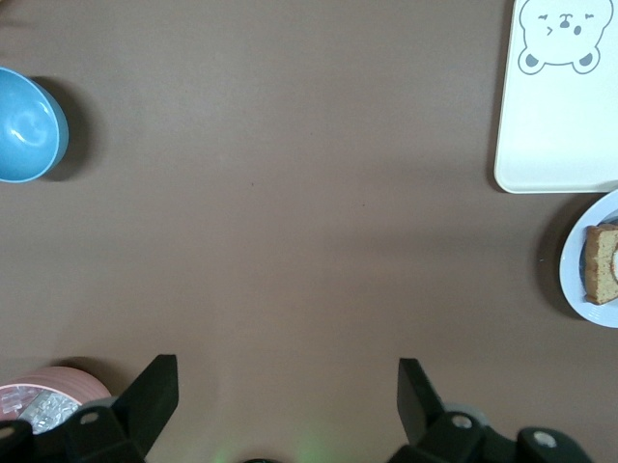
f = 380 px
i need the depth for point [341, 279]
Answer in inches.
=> 22
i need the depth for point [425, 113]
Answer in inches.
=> 19
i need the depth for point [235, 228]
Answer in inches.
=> 21
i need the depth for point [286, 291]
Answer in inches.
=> 22
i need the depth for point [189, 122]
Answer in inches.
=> 19
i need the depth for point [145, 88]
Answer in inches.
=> 19
